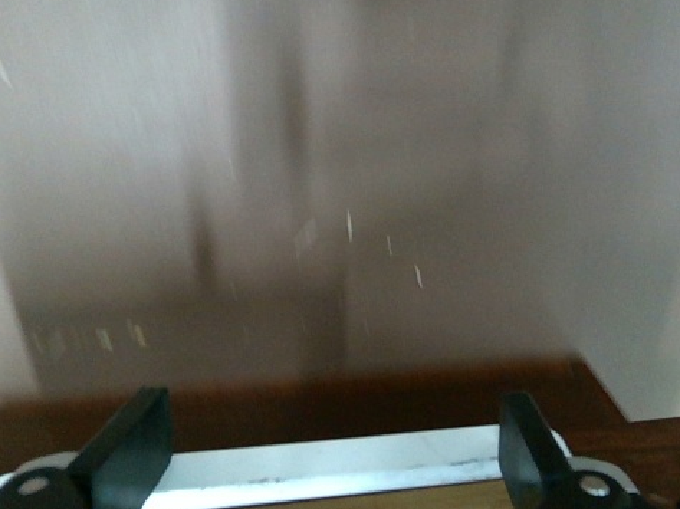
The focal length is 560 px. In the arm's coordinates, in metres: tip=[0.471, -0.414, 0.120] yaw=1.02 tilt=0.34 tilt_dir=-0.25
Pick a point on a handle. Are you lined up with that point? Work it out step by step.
Handle: pixel (322, 470)
Going straight down, the gripper lands at: (323, 234)
Error right in the picture ≈ -0.005 m
Error up in the picture ≈ -0.028 m
Picture right, in the arm's axes = (cos(yaw), sin(yaw)) = (cos(1.02), sin(1.02)) = (0.523, 0.852)
Picture up, in the arm's axes = (-sin(yaw), cos(yaw)) = (-0.852, 0.523)
Move = error right × picture right + error up × picture up = -0.005 × (0.523, 0.852) + (-0.028) × (-0.852, 0.523) = (0.021, -0.019) m
New position = tip + move = (0.471, -0.414) + (0.021, -0.019) = (0.492, -0.433) m
Distance to move = √(0.021² + (-0.019)²) = 0.028 m
Lined up (within 0.02 m)? 0.028 ≥ 0.02, so no
